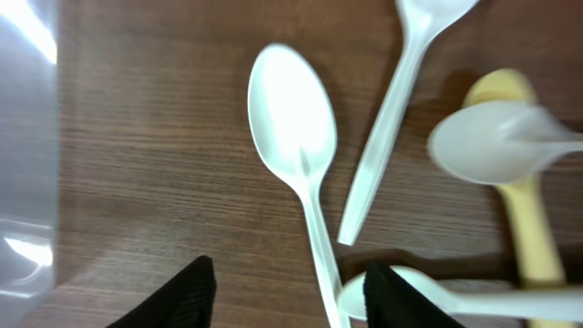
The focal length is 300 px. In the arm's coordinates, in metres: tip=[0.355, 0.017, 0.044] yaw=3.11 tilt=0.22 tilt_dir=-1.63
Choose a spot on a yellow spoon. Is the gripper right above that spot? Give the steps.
Yellow spoon: pixel (503, 86)
Where the gripper would land: (288, 207)
Gap right in the image ≈ 0.091 m
Gap up in the image ≈ 0.061 m
Image right, in the arm's axes = (cos(yaw), sin(yaw)) = (cos(3.11), sin(3.11)) = (-1.000, 0.032)
Image up, in the arm's axes = (-sin(yaw), cos(yaw)) = (-0.032, -1.000)
Move = gap right × image right + gap up × image up = 0.091 × (-1.000, 0.032) + 0.061 × (-0.032, -1.000) = (-0.093, -0.058) m
Goal = tip + move = (0.355, 0.017) + (-0.093, -0.058) = (0.262, -0.041) m
Length of the move = √((-0.093)² + (-0.058)²) = 0.110 m
Lined up (within 0.02 m)? 0.110 ≥ 0.02, so no
